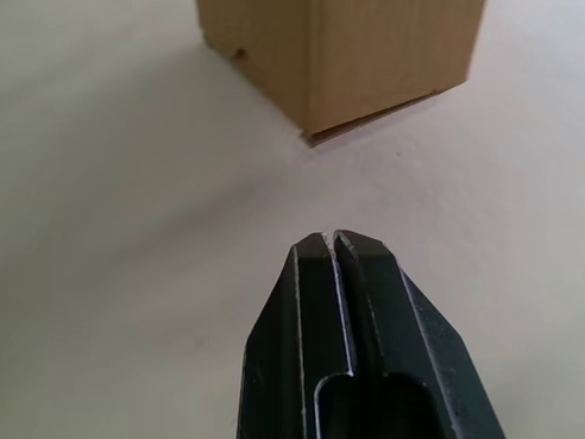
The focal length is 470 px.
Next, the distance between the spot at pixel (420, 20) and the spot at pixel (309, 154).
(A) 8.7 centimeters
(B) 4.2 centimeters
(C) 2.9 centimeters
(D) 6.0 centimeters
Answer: (D)
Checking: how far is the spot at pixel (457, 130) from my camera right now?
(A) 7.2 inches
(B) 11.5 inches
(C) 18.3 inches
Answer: (A)
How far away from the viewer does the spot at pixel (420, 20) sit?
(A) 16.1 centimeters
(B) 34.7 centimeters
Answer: (A)
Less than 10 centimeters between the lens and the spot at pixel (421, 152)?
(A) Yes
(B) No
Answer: (B)
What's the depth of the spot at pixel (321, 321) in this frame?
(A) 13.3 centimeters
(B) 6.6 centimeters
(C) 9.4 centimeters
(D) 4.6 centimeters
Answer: (B)
